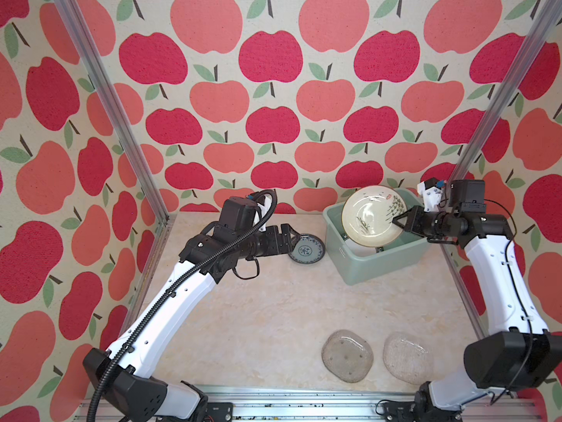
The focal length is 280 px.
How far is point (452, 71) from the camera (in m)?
0.842
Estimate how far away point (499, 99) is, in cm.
86.6
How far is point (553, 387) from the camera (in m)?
0.720
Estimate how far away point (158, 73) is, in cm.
83.9
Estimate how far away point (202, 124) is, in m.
0.967
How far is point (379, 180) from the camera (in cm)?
114.3
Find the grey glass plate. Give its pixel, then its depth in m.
(347, 355), 0.867 m
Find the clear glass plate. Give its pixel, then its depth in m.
(407, 357), 0.857 m
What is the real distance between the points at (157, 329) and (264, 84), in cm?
78.0
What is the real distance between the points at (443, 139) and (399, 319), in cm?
64.8
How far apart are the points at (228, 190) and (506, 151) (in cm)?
96.0
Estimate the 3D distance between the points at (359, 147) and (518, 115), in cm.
45.8
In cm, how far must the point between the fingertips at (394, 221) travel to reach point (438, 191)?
13.3
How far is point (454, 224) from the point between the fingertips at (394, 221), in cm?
22.0
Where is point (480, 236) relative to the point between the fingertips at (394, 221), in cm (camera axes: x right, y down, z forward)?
5.3, 4.8, -26.9
